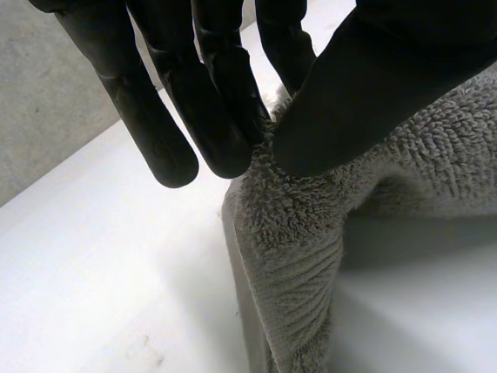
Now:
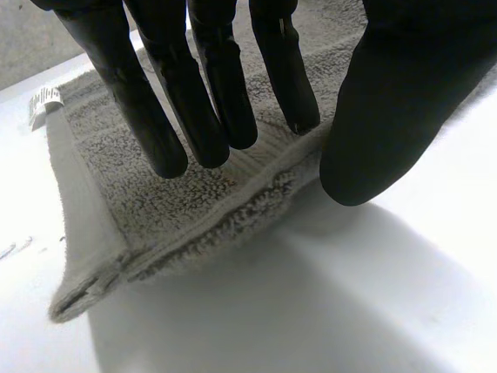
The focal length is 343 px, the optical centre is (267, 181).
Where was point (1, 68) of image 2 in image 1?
[27, 167]
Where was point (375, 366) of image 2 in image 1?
out of view
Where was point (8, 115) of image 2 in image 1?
[47, 226]
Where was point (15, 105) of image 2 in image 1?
[49, 212]
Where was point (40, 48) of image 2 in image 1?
[57, 141]
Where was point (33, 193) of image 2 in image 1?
[94, 328]
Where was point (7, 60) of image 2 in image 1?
[31, 159]
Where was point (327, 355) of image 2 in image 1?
out of view
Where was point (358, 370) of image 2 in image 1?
out of view
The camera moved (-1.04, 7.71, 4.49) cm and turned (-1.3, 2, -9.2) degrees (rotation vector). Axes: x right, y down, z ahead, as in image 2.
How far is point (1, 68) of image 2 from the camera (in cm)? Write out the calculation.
In image 1: (27, 167)
Lens distortion: small
With the camera's turn undone = (27, 167) rotated by (1.3, -2, 9.2) degrees = (14, 119)
Shift in y = 119 - 68 = 51 px
Pixels from centre = 119 - 181 = -62 px
Depth = (focal length * move down - pixels from centre * move ahead) / shift = (343 * 7.71 - (-62) * 4.49) / 51 = (2644.53 - (-278.38)) / 51 = 2922.91 / 51 = 57.3 cm
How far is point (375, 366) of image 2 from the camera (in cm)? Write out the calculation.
In image 1: out of view, so can't triangulate
Depth: about 10.2 cm
